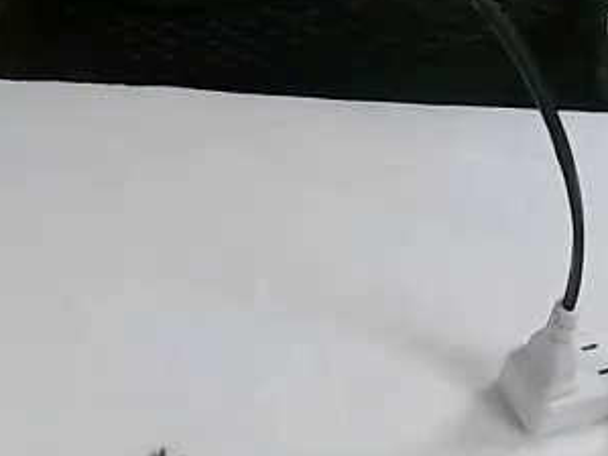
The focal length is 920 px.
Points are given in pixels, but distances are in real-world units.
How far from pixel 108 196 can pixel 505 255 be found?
15.6cm

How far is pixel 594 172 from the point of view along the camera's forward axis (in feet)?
1.30

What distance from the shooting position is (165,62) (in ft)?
2.23

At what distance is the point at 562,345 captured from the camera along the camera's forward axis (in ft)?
0.99

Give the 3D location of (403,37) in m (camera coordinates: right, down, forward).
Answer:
(0.067, -0.129, 0.655)

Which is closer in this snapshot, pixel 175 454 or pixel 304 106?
pixel 175 454

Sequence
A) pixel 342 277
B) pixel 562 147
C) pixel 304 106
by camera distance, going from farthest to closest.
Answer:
pixel 304 106, pixel 342 277, pixel 562 147

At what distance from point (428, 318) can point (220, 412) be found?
0.09 meters

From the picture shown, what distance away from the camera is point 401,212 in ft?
1.22

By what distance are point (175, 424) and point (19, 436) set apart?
5.2 centimetres

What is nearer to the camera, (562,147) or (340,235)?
(562,147)

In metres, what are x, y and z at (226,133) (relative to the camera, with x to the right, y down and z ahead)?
(-0.033, -0.040, 0.397)

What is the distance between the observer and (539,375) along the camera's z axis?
308 mm

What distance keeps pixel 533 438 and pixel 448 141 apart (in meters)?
0.14

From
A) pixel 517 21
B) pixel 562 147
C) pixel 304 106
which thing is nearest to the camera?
pixel 562 147

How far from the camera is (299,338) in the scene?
0.33 metres

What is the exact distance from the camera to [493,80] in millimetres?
677

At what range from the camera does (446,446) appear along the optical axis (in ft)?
1.00

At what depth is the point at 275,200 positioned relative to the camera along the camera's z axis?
0.37 m

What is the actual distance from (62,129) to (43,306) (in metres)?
0.10

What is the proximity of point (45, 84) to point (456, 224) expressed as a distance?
0.19m

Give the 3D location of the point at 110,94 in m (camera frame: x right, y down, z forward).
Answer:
(-0.086, -0.059, 0.410)

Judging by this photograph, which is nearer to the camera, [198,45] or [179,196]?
[179,196]
